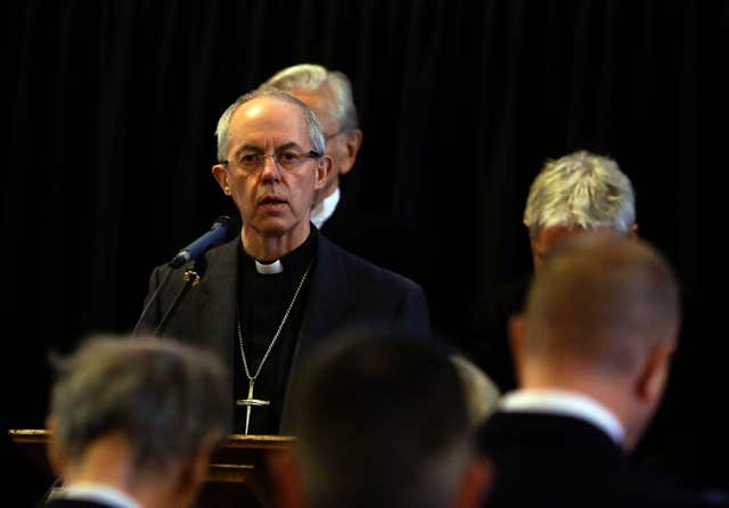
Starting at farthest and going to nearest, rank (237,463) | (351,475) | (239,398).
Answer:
(239,398), (237,463), (351,475)

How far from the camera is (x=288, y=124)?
9.32 meters

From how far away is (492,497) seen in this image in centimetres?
421

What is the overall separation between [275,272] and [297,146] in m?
0.44

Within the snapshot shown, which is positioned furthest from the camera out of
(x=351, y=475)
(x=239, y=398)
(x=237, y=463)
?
(x=239, y=398)

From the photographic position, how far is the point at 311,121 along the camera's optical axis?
372 inches

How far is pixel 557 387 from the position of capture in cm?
463

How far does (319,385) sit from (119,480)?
0.43 metres

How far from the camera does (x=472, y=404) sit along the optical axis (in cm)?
519

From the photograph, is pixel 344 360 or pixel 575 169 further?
pixel 575 169

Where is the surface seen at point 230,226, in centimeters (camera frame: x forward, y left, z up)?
(874, 41, 9)

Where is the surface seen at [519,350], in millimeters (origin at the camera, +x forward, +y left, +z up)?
(4918, -267, -165)

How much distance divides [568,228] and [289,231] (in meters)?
0.94

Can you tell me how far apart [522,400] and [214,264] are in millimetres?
4948

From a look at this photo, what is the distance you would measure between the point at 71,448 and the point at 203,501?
2.51m

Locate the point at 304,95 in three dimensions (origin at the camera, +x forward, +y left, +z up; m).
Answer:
(11.23, 0.23, 0.62)

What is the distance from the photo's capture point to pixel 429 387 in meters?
4.10

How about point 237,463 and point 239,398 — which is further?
point 239,398

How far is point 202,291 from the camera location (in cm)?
928

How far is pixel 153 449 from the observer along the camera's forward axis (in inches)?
175

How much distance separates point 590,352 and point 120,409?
0.78m

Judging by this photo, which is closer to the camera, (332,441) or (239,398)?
(332,441)

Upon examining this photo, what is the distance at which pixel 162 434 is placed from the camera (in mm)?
4465
